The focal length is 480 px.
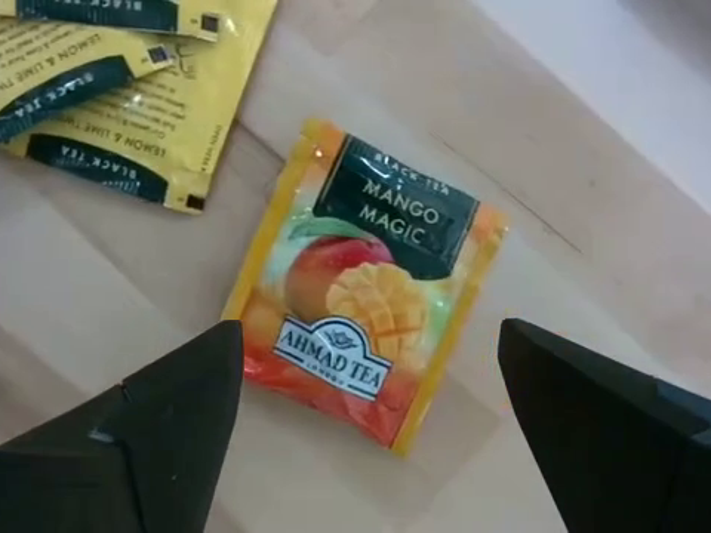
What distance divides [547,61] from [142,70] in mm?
118

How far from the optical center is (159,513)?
65mm

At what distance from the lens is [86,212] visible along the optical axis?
138 mm

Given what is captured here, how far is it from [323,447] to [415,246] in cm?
6.3

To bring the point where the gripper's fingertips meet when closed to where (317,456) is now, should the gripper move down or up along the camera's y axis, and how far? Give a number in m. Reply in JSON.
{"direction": "down", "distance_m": 0.036}

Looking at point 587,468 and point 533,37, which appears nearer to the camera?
point 587,468

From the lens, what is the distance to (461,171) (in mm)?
144

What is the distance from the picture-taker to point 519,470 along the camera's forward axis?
139 mm

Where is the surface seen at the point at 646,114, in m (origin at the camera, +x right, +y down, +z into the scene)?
(0.088, -0.046, 0.147)

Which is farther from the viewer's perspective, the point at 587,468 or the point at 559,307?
the point at 559,307

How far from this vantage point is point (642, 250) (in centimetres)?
14.5

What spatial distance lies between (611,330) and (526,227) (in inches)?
1.53

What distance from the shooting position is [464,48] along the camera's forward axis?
14.6 centimetres

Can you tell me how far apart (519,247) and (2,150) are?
15.5cm

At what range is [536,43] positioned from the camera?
0.147m

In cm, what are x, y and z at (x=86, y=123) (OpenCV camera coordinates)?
(-7.6, -4.1, 13.3)

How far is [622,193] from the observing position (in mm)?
146

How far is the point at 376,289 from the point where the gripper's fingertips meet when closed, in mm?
26

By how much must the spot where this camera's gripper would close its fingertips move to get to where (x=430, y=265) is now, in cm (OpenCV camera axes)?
(1.4, -1.8, 2.6)

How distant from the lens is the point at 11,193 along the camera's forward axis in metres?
0.137

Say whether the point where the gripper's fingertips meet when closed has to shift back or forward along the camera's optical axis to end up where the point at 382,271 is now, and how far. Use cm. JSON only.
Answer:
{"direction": "forward", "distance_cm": 2.4}

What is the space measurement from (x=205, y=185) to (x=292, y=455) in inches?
3.18

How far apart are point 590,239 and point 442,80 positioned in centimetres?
6.4

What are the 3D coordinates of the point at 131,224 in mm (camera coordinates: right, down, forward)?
(-66, -12, 138)
